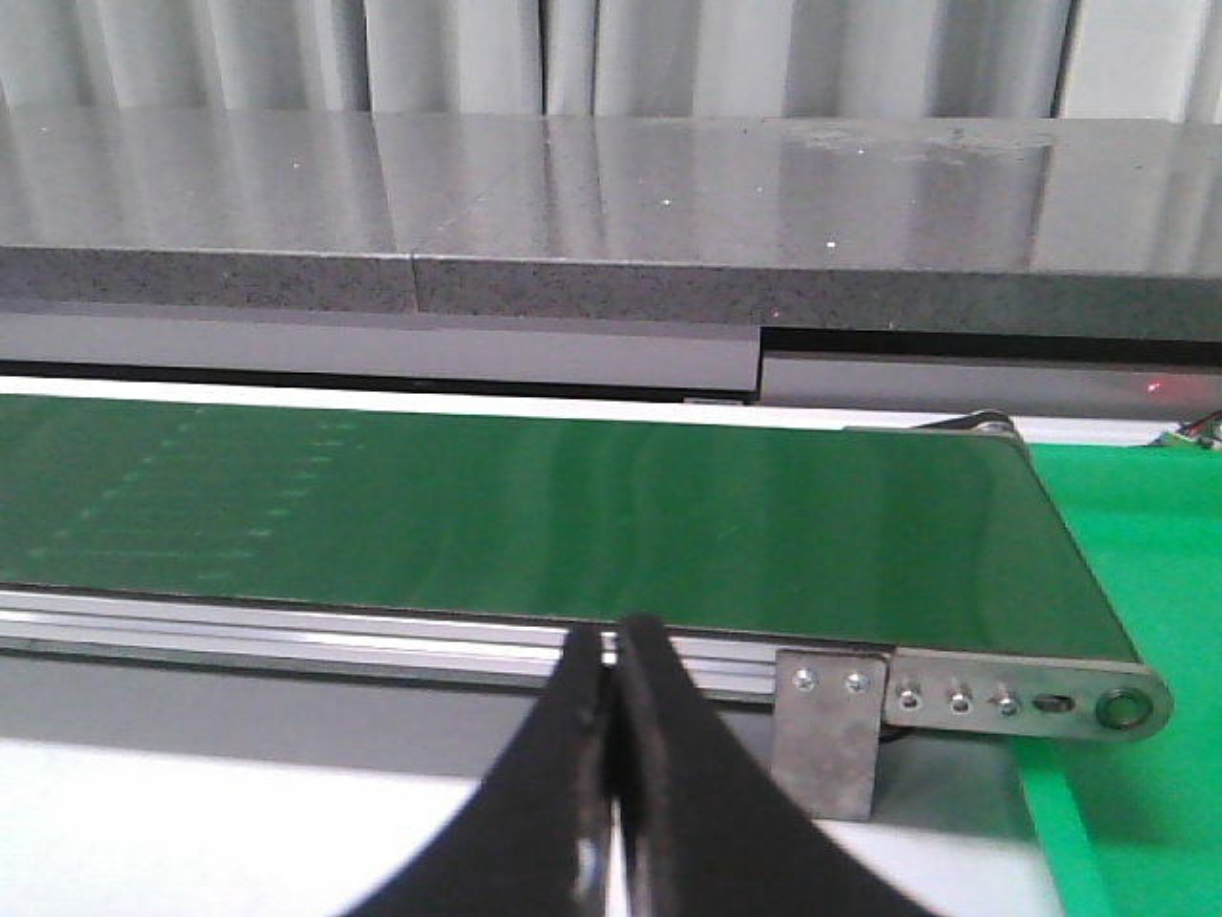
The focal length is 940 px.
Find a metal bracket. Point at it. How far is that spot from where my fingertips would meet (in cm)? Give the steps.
Where the fingertips would meet: pixel (629, 694), depth ≈ 11.7 cm
Metal bracket: pixel (829, 692), depth ≈ 29.8 cm
Ahead = object depth − fingertip depth = 29.8 − 11.7 = 18.1 cm
Right of the fingertips ≈ 6.8 cm
Down from the fingertips ≈ 4.9 cm
Total distance = √(ahead² + right² + down²) = √(18.1² + 6.8² + 4.9²) = 19.9 cm
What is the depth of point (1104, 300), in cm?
55.1
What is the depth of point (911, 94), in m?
1.119
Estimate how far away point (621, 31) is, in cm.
110.6
